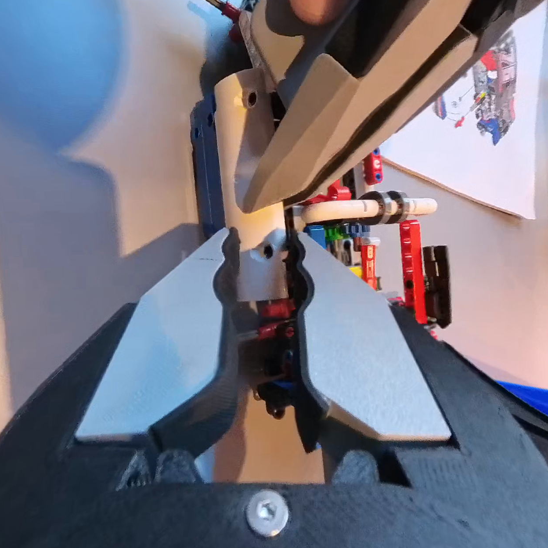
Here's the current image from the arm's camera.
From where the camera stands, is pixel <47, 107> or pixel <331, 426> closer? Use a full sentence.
Pixel <47, 107> and pixel <331, 426> differ in depth, and the closer of them is pixel <331, 426>.
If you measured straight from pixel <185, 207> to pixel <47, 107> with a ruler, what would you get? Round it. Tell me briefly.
The 3D distance between pixel <185, 207> and pixel <47, 107> comes to 0.07 metres.
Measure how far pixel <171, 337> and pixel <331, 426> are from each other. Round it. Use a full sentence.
Pixel <331, 426> lies at a distance from pixel <171, 337> of about 0.04 metres.
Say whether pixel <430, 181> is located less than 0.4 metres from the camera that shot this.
yes
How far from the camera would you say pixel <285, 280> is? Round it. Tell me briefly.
The camera's distance to pixel <285, 280> comes out to 0.15 metres.
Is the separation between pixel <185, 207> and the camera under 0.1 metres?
no
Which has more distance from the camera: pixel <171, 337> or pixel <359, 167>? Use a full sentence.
Measured from the camera, the farther of pixel <359, 167> and pixel <171, 337> is pixel <359, 167>.
